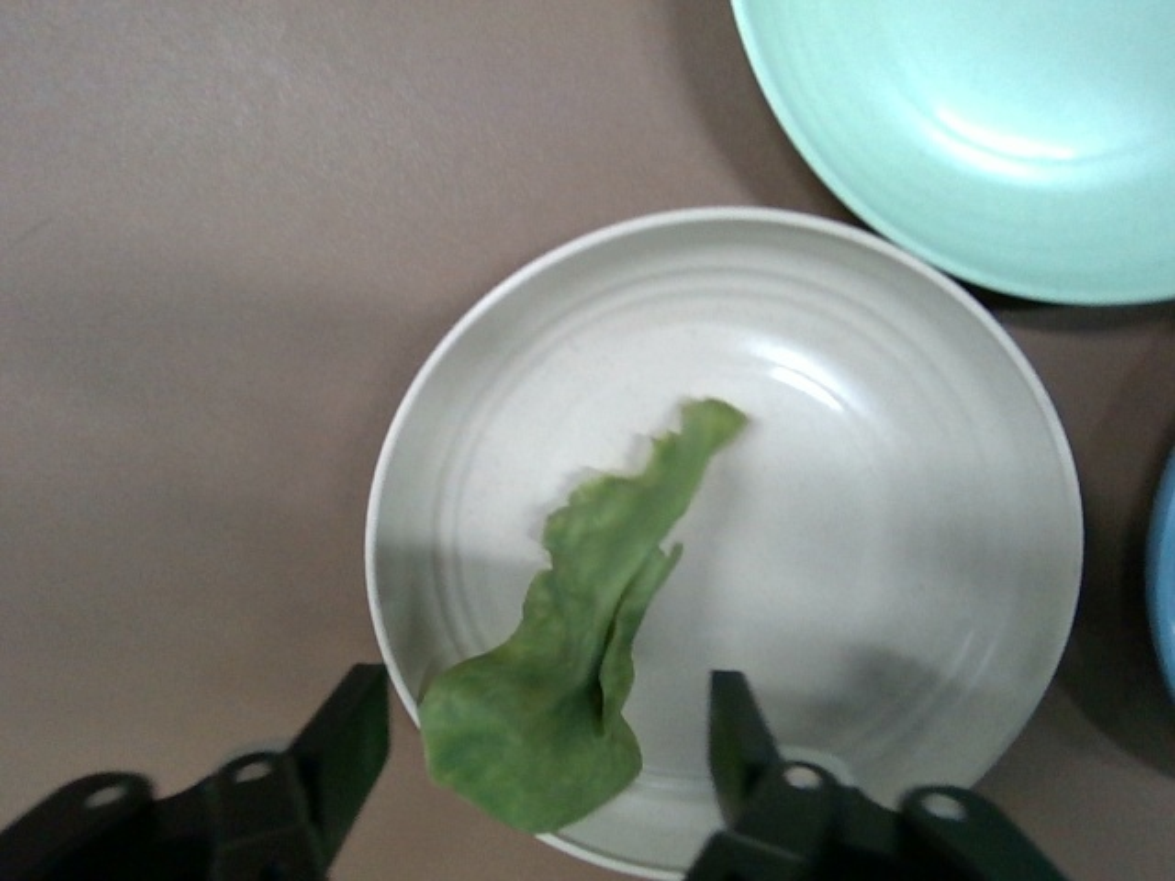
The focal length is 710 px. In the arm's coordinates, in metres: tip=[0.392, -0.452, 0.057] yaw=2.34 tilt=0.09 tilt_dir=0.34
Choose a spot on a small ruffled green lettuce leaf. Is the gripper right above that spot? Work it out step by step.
Small ruffled green lettuce leaf: at (524, 729)
Where the gripper would land: (560, 651)
Error right in the picture ≈ -0.010 m
Error up in the picture ≈ -0.020 m
Picture right, in the arm's axes = (cos(yaw), sin(yaw)) = (cos(2.34), sin(2.34)) = (-0.696, 0.718)
Picture up, in the arm's axes = (-sin(yaw), cos(yaw)) = (-0.718, -0.696)
Move = error right × picture right + error up × picture up = -0.010 × (-0.696, 0.718) + (-0.020) × (-0.718, -0.696) = (0.021, 0.007) m
Goal = tip + move = (0.392, -0.452) + (0.021, 0.007) = (0.413, -0.445) m
Distance to move = √(0.021² + 0.007²) = 0.022 m
Lined up (within 0.02 m)? 0.022 ≥ 0.02, so no
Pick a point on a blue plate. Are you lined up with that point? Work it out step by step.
Blue plate: at (994, 133)
Where the gripper would land: (560, 651)
Error right in the picture ≈ 0.119 m
Error up in the picture ≈ 0.137 m
Picture right, in the arm's axes = (cos(yaw), sin(yaw)) = (cos(2.34), sin(2.34)) = (-0.696, 0.718)
Picture up, in the arm's axes = (-sin(yaw), cos(yaw)) = (-0.718, -0.696)
Move = error right × picture right + error up × picture up = 0.119 × (-0.696, 0.718) + 0.137 × (-0.718, -0.696) = (-0.181, -0.010) m
Goal = tip + move = (0.392, -0.452) + (-0.181, -0.010) = (0.211, -0.462) m
Distance to move = √((-0.181)² + (-0.010)²) = 0.181 m
Lined up (within 0.02 m)? 0.181 ≥ 0.02, so no
